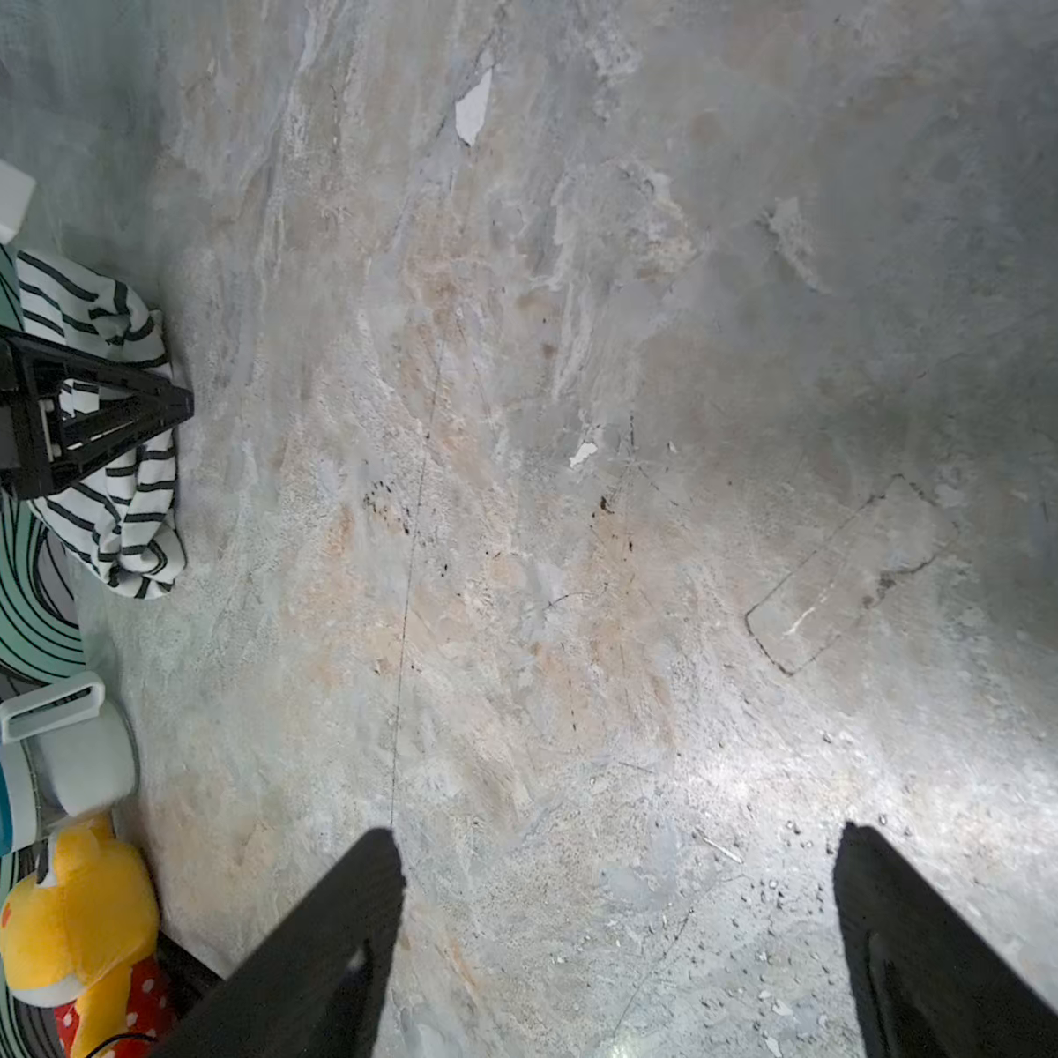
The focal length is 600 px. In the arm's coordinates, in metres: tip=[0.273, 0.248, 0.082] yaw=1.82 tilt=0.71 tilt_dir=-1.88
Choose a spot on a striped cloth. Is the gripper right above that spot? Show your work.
Striped cloth: pixel (112, 516)
Spot straight below the gripper: (779, 696)
Gap right in the image: about -0.399 m
Gap up in the image: about 0.023 m
Image right, in the arm's axes = (cos(yaw), sin(yaw)) = (cos(1.82), sin(1.82)) = (-0.247, 0.969)
Image up, in the arm's axes = (-sin(yaw), cos(yaw)) = (-0.969, -0.247)
Move = gap right * image right + gap up * image up = -0.399 * (-0.247, 0.969) + 0.023 * (-0.969, -0.247) = (0.076, -0.392) m
Target = tip + move = (0.273, 0.248) + (0.076, -0.392) = (0.349, -0.144) m
Length of the move = sqrt(0.076^2 + (-0.392)^2) = 0.399 m
Lined up (within 0.02 m)? 0.399 >= 0.02, so no
